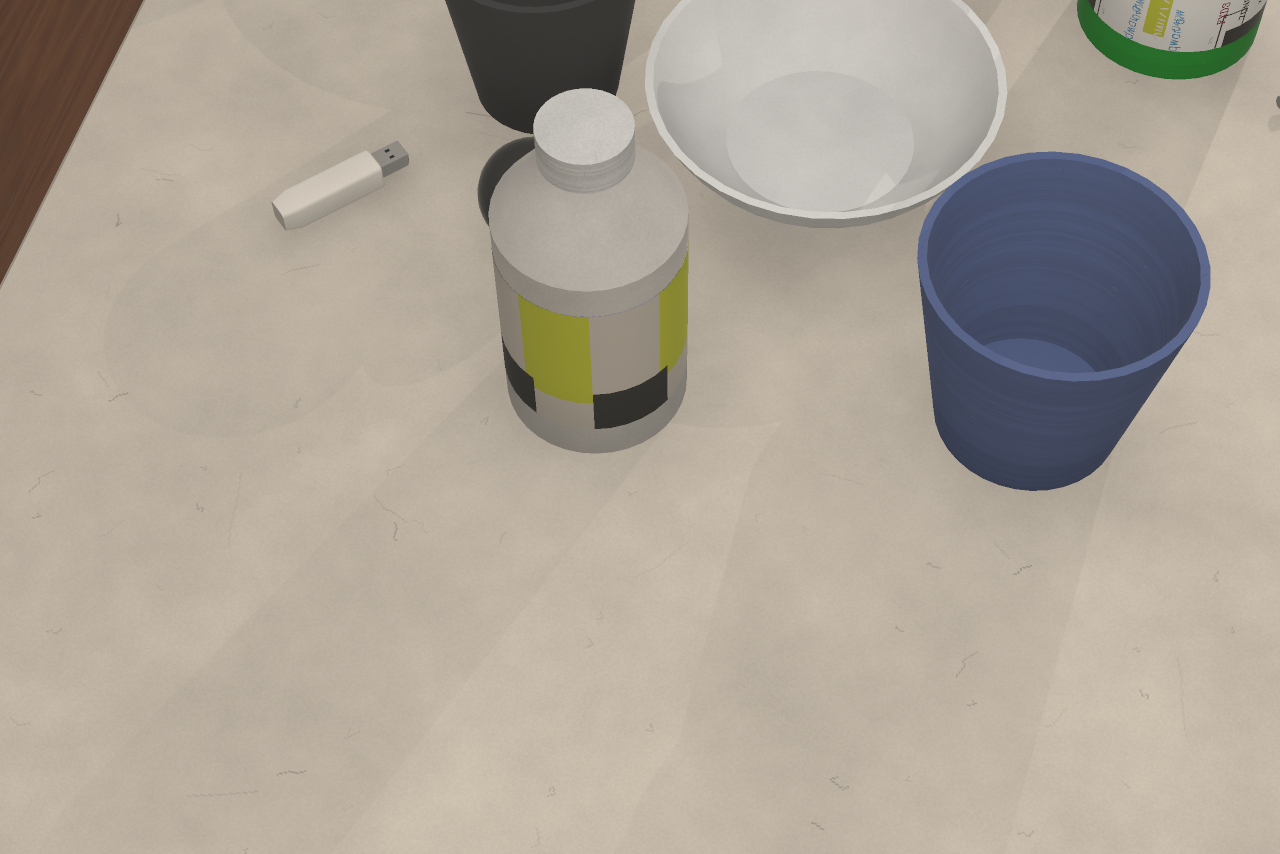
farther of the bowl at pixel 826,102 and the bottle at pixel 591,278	The bowl
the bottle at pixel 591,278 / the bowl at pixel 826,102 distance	19.5 cm
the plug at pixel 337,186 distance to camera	76.7 cm
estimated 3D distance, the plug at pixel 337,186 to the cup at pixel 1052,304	25.8 cm
